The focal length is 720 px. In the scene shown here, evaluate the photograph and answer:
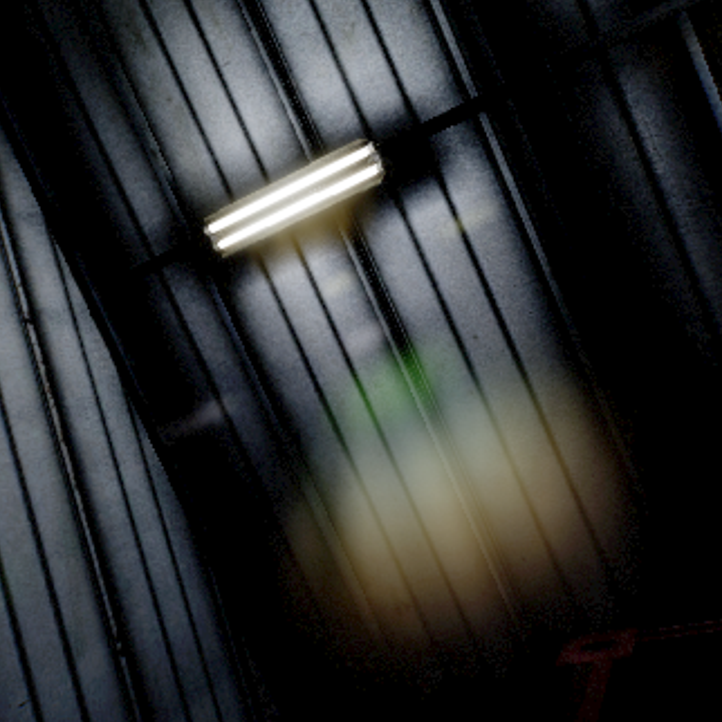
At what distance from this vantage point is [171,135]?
21.1 feet

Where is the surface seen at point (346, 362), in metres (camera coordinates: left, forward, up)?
(0.13, 6.55, 0.01)

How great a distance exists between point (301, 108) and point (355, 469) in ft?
10.9

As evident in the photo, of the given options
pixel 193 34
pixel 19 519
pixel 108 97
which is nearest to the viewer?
pixel 19 519

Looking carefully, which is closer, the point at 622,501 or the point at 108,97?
the point at 622,501

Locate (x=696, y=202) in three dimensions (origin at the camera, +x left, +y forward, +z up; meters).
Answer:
(-2.46, 5.23, 1.17)

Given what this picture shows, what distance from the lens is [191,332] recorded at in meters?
7.01

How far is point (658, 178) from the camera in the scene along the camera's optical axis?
207 inches

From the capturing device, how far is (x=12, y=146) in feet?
20.8

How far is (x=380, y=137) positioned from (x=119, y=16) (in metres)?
2.69

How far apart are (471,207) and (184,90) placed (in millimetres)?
2796

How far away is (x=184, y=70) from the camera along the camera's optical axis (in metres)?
6.20

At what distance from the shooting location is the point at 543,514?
20.9 feet

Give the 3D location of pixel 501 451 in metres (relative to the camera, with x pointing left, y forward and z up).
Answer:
(-1.22, 6.33, -0.77)

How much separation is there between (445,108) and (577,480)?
129 inches

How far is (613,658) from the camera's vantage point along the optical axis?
2719 millimetres

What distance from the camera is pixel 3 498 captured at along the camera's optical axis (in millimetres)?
5299

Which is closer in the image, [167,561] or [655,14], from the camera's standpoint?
[655,14]

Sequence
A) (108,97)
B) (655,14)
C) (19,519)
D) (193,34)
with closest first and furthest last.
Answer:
(655,14)
(19,519)
(193,34)
(108,97)

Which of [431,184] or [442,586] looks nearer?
[431,184]

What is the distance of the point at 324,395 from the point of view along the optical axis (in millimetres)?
6735

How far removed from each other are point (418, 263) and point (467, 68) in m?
1.61

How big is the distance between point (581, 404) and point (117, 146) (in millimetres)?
4821
